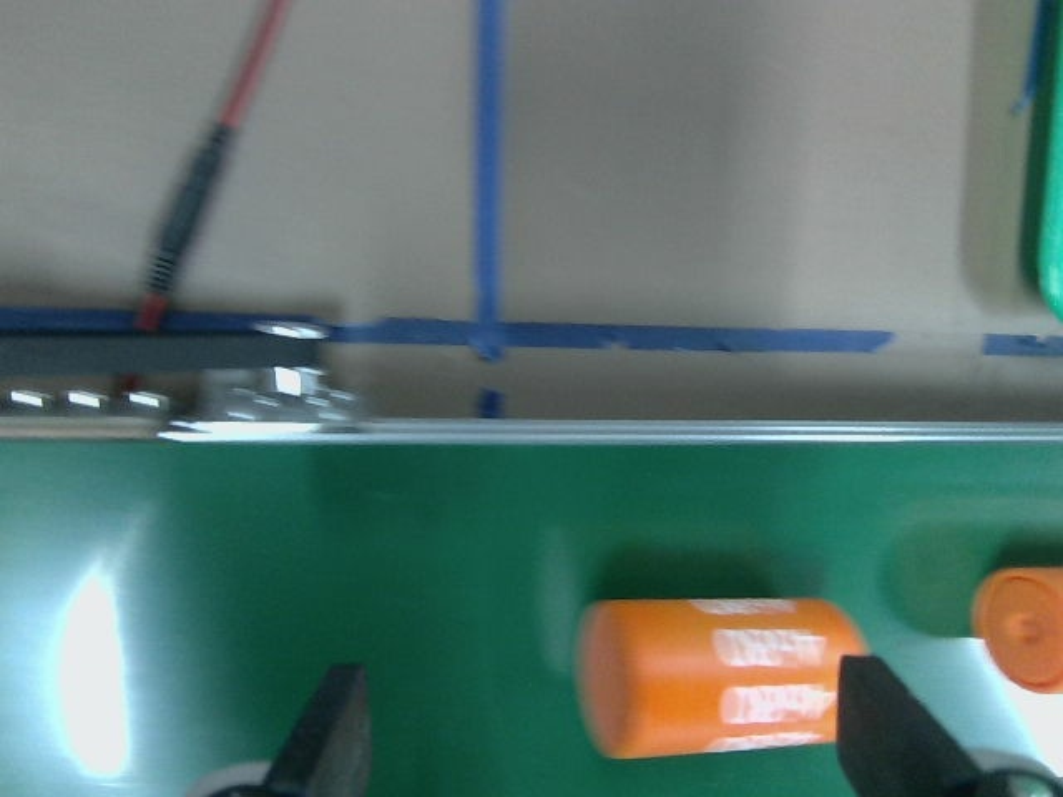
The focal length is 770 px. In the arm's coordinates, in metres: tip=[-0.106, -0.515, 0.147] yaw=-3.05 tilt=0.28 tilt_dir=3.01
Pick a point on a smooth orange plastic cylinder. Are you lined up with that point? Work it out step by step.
Smooth orange plastic cylinder: pixel (681, 676)
Going straight down, the gripper lands at: (503, 539)
Offset right in the image ≈ 0.049 m
Offset up in the image ≈ -0.043 m
Image right, in the arm's axes = (cos(yaw), sin(yaw)) = (cos(-3.05), sin(-3.05)) = (-0.996, -0.091)
Image up, in the arm's axes = (-sin(yaw), cos(yaw)) = (0.091, -0.996)
Move = offset right × image right + offset up × image up = 0.049 × (-0.996, -0.091) + (-0.043) × (0.091, -0.996) = (-0.053, 0.038) m
New position = tip + move = (-0.106, -0.515) + (-0.053, 0.038) = (-0.159, -0.477) m
Distance to move = √((-0.053)² + 0.038²) = 0.065 m
Lined up (within 0.02 m)? 0.065 ≥ 0.02, so no
